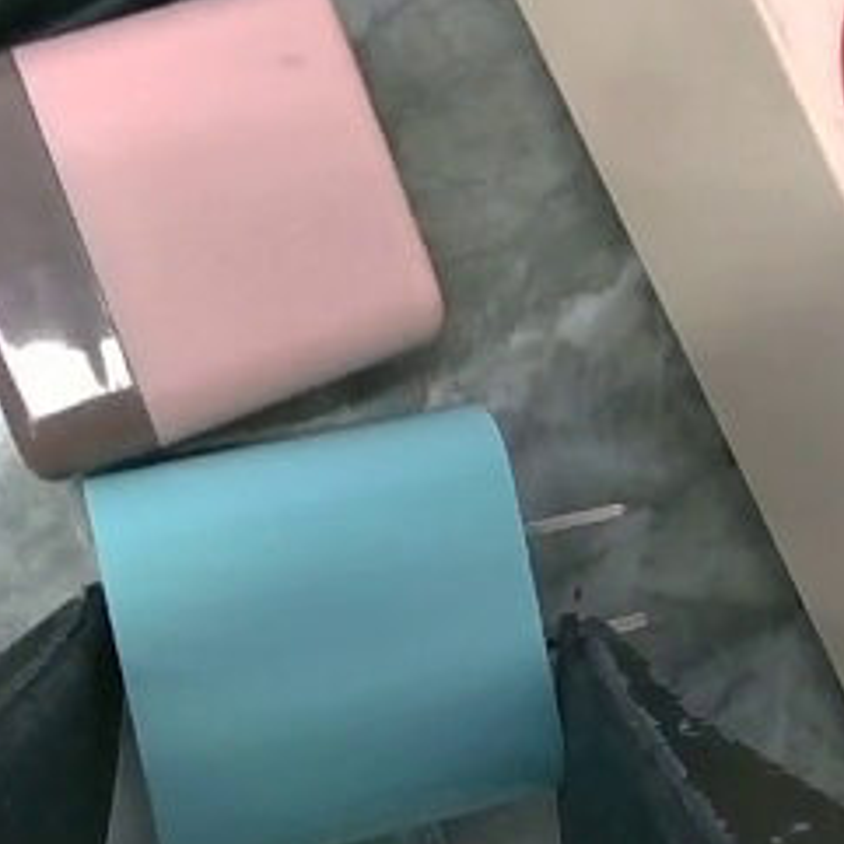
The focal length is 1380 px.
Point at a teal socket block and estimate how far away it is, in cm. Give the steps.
Position in the image: (320, 600)
Edge pixels: (128, 685), (539, 596)
Apparent size = sqrt((539 - 128)^2 + (685 - 596)^2) = 421 px
True size ≈ 4.1 cm
Distance from the camera = focal length * true size / apparent size = 1380 * 4.1 / 421 = 13.4 cm
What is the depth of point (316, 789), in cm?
13.5
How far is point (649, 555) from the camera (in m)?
0.168
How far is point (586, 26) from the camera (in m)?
0.141
